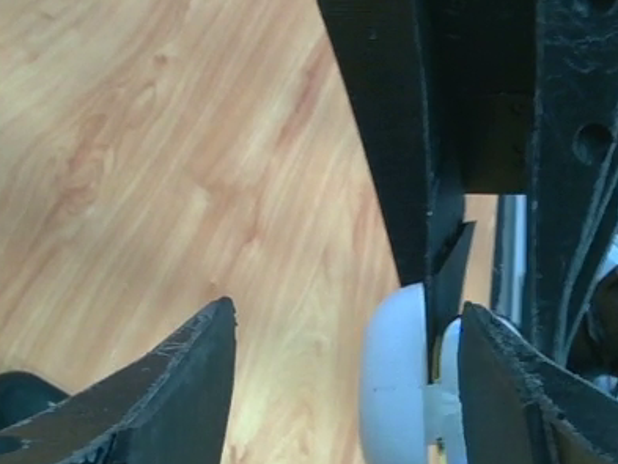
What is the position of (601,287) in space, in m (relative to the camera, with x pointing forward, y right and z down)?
(0.585, 0.259, 0.049)

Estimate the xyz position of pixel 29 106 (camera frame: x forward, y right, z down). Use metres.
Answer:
(0.426, -0.170, -0.077)

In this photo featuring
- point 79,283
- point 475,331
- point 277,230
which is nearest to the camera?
point 475,331

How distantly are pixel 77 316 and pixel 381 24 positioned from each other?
29.1cm

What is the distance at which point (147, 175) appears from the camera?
45.8 cm

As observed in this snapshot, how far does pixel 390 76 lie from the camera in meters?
0.15

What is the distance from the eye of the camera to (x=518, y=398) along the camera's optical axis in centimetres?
9.7

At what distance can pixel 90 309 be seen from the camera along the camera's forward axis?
390mm

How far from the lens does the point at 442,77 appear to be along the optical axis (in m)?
0.17

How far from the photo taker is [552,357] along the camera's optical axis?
16.0 cm

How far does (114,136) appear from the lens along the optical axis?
1.495 feet

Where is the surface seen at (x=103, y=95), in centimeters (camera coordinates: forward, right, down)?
(46.5, -13.7, -9.2)

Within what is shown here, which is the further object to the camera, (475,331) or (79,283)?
(79,283)

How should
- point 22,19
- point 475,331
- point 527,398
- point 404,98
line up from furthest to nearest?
point 22,19
point 404,98
point 475,331
point 527,398

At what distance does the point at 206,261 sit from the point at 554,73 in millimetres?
342

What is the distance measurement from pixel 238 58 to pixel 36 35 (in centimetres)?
17.1

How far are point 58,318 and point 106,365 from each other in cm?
3.6

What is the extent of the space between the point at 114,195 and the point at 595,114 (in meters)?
0.34

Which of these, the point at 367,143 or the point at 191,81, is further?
the point at 191,81

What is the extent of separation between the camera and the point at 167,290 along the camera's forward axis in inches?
16.85

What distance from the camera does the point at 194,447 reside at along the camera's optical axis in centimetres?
11.2

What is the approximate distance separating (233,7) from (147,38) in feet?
0.38

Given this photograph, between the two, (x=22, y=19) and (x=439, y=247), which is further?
(x=22, y=19)
